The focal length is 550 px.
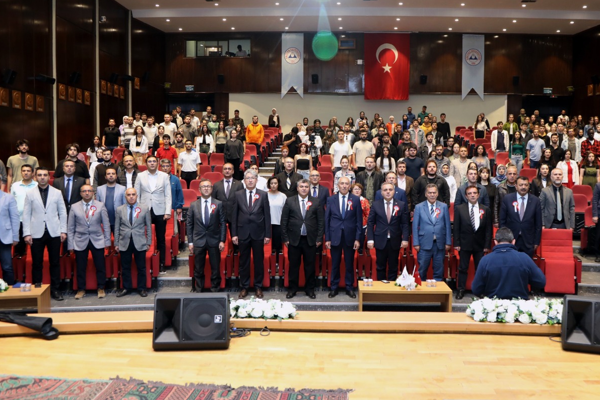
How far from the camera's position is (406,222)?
6300mm

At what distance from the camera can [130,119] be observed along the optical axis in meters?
13.4

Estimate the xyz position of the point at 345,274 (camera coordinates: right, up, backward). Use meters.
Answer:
(0.55, -0.89, -6.53)

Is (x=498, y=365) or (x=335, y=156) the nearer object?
(x=498, y=365)

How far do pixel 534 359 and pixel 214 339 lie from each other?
82.7 inches

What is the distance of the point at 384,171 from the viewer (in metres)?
8.81

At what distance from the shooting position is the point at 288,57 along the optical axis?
18511 millimetres

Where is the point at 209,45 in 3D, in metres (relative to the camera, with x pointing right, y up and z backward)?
(-3.07, 5.28, -19.01)

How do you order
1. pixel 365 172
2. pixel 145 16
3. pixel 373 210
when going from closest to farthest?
pixel 373 210 < pixel 365 172 < pixel 145 16

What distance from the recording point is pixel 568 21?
622 inches

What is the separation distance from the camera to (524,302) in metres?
4.09

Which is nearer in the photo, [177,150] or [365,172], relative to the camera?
[365,172]

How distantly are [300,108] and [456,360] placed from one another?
52.7 feet

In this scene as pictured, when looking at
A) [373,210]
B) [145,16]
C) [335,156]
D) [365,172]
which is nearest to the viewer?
[373,210]

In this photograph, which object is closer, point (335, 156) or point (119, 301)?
point (119, 301)

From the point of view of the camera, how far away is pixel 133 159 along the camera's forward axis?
7.28 metres

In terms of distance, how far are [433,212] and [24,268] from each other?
4781 mm

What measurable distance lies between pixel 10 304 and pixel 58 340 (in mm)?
1288

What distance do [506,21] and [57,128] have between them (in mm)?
12667

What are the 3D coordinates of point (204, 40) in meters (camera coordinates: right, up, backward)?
(-3.21, 5.44, -18.93)

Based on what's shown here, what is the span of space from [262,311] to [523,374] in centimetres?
189

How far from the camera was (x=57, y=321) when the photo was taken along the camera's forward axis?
164 inches

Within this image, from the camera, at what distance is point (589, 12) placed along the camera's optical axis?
599 inches
